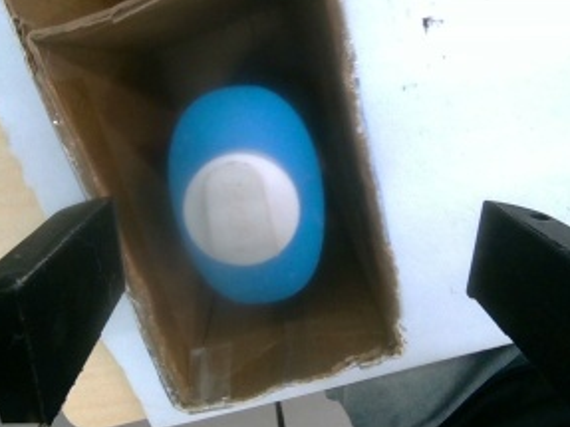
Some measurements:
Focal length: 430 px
the bottle @ <247, 193> depth (cm) = 12
the point at <374, 165> depth (cm) = 31
shallower of the point at <412, 422> and the point at <362, 312> = point at <362, 312>
the bottle @ <247, 193> to the point at <362, 312> dist (cm) = 10
the point at <22, 175> depth estimate (cm) = 32
depth to the point at <86, 38> (cm) = 15
the point at <294, 378> z distance from camera (cm) = 18
